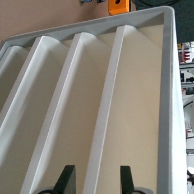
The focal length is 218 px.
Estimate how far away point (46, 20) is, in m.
0.496
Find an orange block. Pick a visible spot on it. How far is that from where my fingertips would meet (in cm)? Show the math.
Where the fingertips would meet: pixel (97, 185), depth ≈ 16.4 cm
Orange block: pixel (119, 3), depth ≈ 84.9 cm
Forward = object depth - fingertip depth = 84.9 - 16.4 = 68.5 cm
Right of the fingertips ≈ 4.2 cm
Down from the fingertips ≈ -45.3 cm
Total distance = √(forward² + right² + down²) = √(68.5² + 4.2² + (-45.3)²) = 82.2 cm
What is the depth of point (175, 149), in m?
0.194
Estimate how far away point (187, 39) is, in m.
1.960
